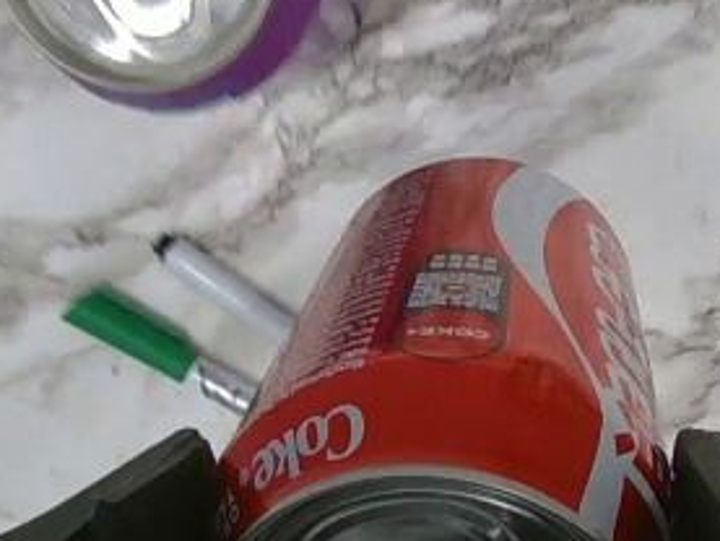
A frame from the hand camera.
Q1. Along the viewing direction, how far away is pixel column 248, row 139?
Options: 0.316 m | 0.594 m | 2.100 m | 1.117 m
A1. 0.316 m

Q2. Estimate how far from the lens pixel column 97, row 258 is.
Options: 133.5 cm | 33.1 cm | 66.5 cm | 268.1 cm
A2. 33.1 cm

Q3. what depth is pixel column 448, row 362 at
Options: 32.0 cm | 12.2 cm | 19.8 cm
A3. 12.2 cm

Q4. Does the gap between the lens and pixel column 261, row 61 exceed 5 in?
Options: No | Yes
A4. Yes

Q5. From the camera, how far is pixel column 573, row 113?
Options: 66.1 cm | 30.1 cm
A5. 30.1 cm

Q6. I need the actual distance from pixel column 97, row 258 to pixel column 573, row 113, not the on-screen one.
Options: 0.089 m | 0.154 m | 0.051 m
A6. 0.154 m

